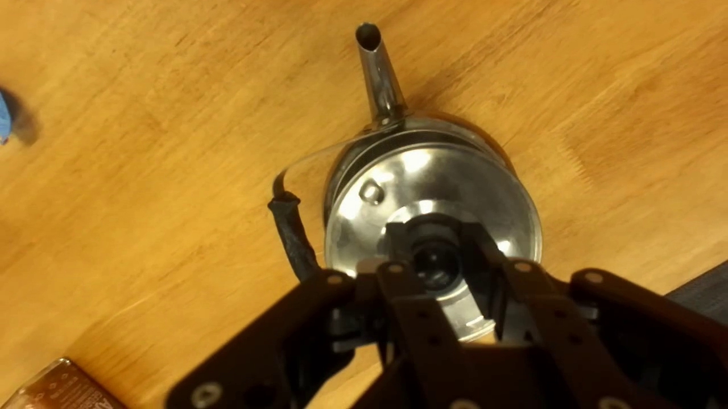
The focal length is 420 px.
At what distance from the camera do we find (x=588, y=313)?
0.378 feet

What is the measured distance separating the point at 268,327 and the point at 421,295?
40 mm

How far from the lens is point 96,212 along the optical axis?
12.18 inches

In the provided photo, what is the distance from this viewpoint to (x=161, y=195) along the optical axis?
0.992ft

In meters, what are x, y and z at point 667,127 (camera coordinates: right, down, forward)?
(0.192, -0.050, 0.265)

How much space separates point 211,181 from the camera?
297 millimetres

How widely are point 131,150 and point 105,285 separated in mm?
111

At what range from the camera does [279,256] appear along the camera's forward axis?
1.006 ft

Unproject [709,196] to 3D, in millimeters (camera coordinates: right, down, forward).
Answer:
(225, -7, 273)

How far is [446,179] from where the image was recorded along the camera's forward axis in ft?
0.576

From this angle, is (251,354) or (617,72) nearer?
(251,354)

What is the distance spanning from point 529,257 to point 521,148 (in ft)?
0.376

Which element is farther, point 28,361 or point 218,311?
point 28,361

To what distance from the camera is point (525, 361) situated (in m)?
0.091

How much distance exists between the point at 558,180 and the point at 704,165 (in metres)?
0.091

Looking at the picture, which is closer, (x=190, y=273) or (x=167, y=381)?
(x=190, y=273)

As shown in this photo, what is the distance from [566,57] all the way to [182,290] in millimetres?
314

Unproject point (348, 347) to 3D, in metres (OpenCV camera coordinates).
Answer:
(-0.005, 0.040, 0.119)

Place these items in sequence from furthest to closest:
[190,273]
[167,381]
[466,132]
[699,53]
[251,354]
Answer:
[167,381] > [190,273] > [699,53] > [466,132] > [251,354]

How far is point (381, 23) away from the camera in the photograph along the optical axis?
26.3 centimetres

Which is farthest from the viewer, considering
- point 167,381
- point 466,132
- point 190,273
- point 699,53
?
point 167,381

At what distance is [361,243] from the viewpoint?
0.602ft

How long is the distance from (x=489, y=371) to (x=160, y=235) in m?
0.286
